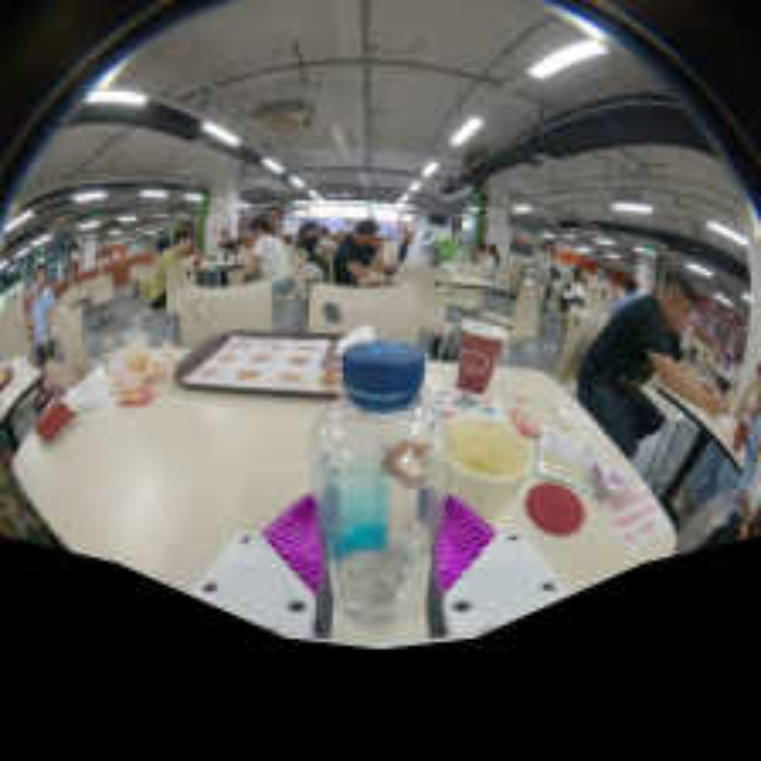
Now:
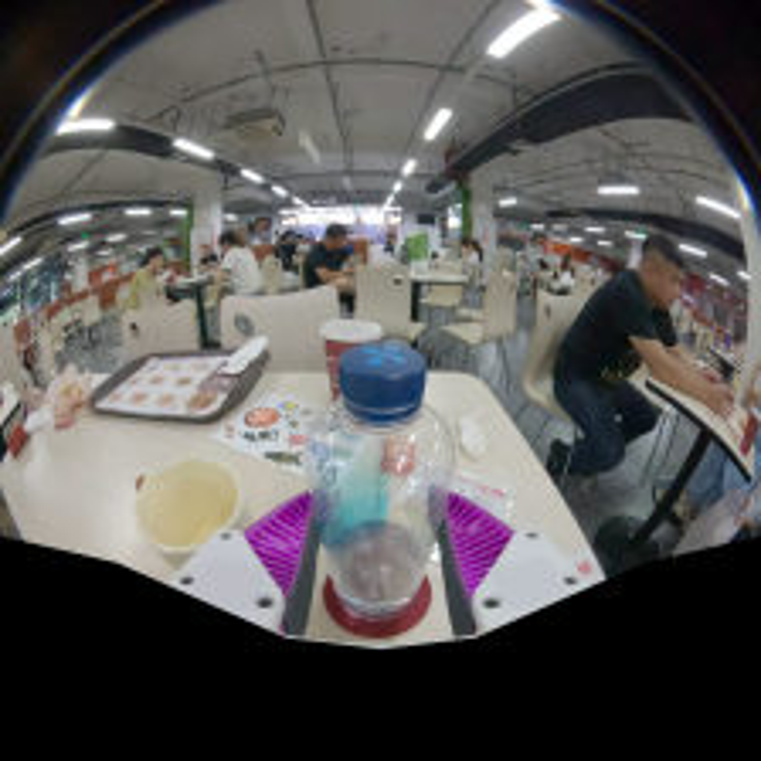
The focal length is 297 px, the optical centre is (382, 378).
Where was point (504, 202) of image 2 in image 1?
[518, 208]
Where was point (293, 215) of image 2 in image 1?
[307, 207]
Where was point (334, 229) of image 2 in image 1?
[366, 225]
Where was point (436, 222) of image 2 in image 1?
[448, 223]
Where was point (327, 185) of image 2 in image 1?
[343, 179]
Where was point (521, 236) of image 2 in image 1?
[531, 242]
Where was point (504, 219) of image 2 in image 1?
[517, 225]
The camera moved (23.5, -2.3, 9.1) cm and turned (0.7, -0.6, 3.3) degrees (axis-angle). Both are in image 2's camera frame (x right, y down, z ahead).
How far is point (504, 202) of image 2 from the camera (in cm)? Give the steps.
In image 1: (518, 208)
Lens distortion: too large to triangulate
Estimated depth ≈ 609.2 cm
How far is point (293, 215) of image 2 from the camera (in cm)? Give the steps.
In image 1: (307, 207)
Lens distortion: too large to triangulate
Estimated depth ≈ 680.0 cm
